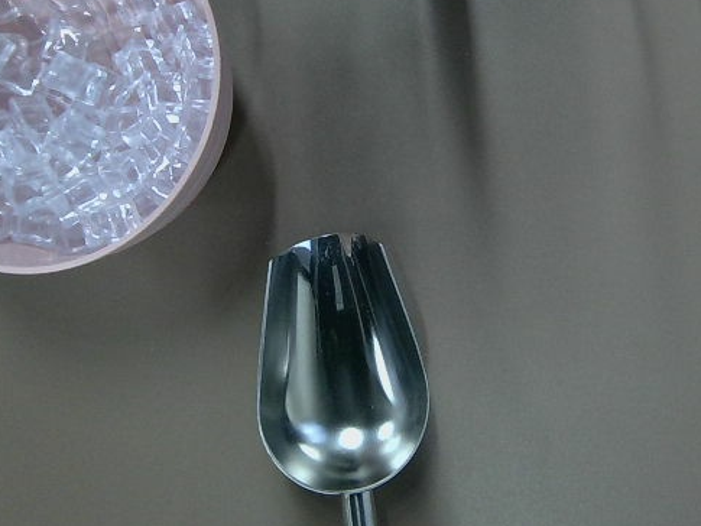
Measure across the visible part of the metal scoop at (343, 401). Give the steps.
Physical size ≈ 9.6 cm
Endpoints: (259, 401), (428, 401)
Apparent size = 428 − 259 = 169 px
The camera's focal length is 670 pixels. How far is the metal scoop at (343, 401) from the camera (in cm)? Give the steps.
Depth = focal length × physical size / apparent size = 670 × 9.6 / 169 = 38.1 cm
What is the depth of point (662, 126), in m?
0.403
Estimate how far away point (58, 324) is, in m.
0.432
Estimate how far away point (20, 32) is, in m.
0.393
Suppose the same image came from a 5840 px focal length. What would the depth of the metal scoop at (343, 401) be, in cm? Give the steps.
Depth = focal length × physical size / apparent size = 5840 × 9.6 / 169 = 331.7 cm
